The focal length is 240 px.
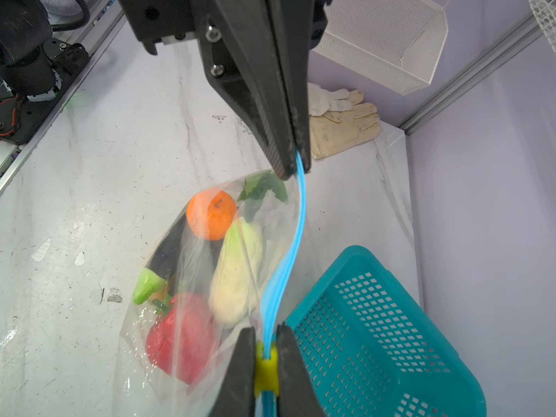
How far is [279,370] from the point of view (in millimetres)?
73

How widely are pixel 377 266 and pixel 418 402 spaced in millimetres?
207

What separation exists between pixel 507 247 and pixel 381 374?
11.04 inches

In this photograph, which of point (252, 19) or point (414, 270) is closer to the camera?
point (252, 19)

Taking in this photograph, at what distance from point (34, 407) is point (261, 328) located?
354mm

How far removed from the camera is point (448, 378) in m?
0.357

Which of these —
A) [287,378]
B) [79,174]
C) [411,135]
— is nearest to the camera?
[287,378]

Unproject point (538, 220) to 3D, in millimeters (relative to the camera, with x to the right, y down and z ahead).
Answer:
(389, 16, 386)

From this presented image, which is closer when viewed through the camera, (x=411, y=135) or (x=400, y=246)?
(x=400, y=246)

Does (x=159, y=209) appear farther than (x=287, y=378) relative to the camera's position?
Yes

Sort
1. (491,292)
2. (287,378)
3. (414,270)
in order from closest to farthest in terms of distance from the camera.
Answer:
(287,378)
(491,292)
(414,270)

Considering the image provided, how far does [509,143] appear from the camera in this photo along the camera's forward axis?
0.454 metres

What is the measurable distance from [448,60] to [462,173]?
23.7cm

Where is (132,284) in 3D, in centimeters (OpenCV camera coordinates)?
(-20.5, 9.9, 32.4)

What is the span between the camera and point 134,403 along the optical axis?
0.283 metres

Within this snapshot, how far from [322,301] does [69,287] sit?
369 mm

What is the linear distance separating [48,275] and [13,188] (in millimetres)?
129

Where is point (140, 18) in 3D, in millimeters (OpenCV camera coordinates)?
(-64, -83, 105)

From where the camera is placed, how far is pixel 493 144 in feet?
1.577

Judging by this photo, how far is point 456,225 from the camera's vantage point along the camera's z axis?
0.500 m

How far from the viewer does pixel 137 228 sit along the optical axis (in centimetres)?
35.0

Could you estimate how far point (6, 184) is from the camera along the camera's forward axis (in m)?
0.311

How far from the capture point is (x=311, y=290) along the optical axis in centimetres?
30.7
